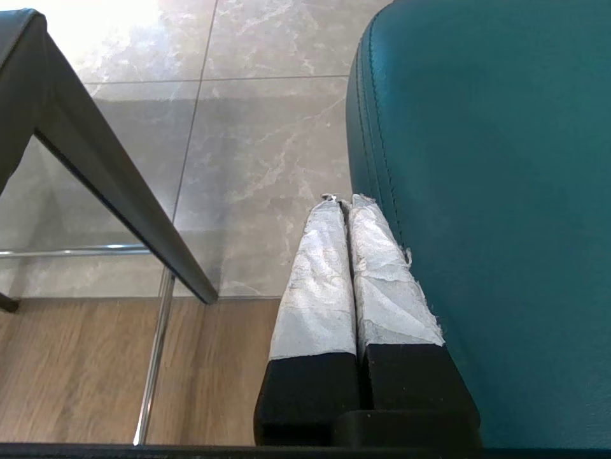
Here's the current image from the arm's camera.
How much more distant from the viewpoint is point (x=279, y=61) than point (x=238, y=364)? 16.3 inches, approximately.
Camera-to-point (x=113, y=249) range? I'd estimate 33.8 inches.
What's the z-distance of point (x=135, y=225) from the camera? I'd say 20.2 inches.
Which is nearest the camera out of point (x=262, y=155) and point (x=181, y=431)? Point (x=181, y=431) is the nearer one.
